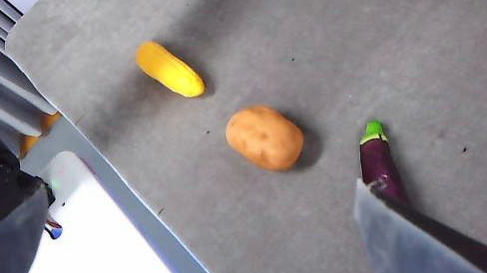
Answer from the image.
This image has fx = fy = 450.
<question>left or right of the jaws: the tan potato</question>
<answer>right</answer>
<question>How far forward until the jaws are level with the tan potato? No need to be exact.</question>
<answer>311 mm</answer>
